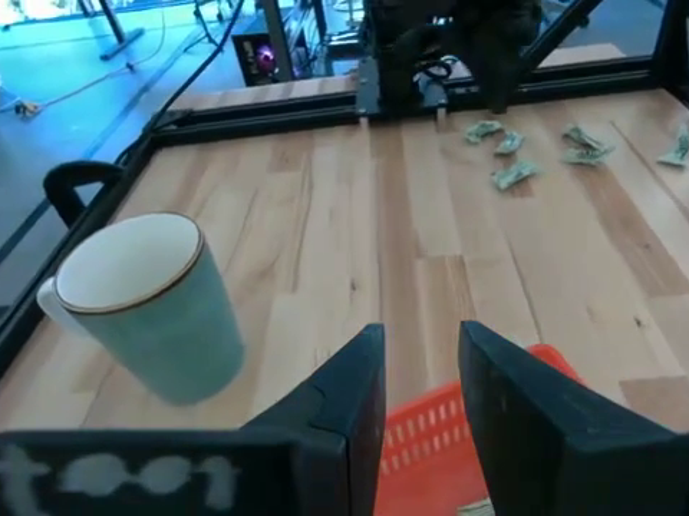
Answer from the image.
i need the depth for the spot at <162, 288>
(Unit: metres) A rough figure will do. 0.28
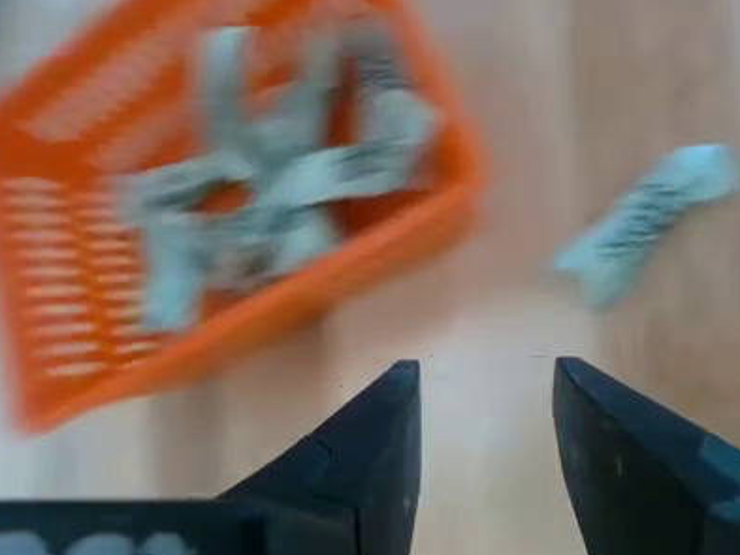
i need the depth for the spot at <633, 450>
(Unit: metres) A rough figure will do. 0.07
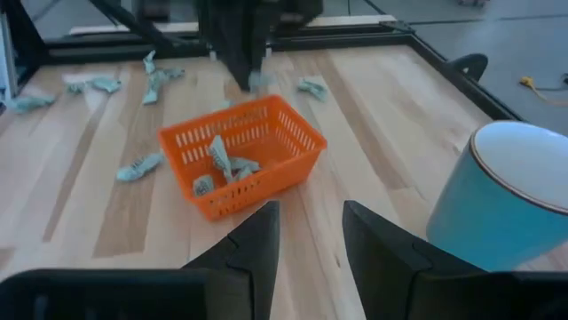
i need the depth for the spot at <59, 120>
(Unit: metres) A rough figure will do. 0.40
